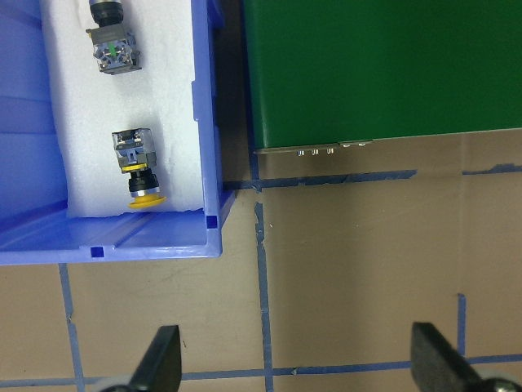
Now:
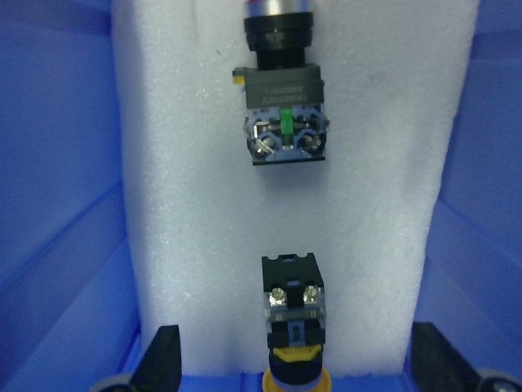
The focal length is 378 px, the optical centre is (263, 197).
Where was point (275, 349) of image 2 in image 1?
[123, 167]
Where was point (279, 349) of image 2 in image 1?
[125, 167]
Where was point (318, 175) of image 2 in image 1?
[146, 84]
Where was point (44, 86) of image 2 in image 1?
[0, 38]
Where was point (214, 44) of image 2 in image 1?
[86, 26]
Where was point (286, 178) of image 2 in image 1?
[130, 88]
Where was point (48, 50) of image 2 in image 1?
[2, 25]
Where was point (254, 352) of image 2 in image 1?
[131, 196]
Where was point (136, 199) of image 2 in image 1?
[57, 108]
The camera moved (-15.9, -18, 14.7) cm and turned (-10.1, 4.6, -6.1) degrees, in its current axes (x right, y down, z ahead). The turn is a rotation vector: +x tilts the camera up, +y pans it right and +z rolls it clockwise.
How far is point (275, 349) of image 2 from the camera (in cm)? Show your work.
In image 1: (123, 167)
Lens distortion: small
Without the rotation = (123, 167) rotated by (10.1, -4.6, 6.1) degrees = (90, 78)
Parallax in y = 78 - 349 = -271 px
Pixels from centre = 78 - 197 = -119 px
Depth = (focal length * move down - pixels from centre * move ahead) / parallax = (378 * (-18) - (-119) * 14.7) / (-271) = (-6804 - (-1749.3)) / (-271) = -5054.7 / (-271) = 18.7 cm
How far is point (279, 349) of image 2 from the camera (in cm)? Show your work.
In image 1: (125, 167)
Lens distortion: small
Without the rotation = (125, 167) rotated by (10.1, -4.6, 6.1) degrees = (92, 79)
Parallax in y = 79 - 349 = -270 px
Pixels from centre = 79 - 197 = -118 px
Depth = (focal length * move down - pixels from centre * move ahead) / parallax = (378 * (-18) - (-118) * 14.7) / (-270) = (-6804 - (-1734.6)) / (-270) = -5069.4 / (-270) = 18.8 cm
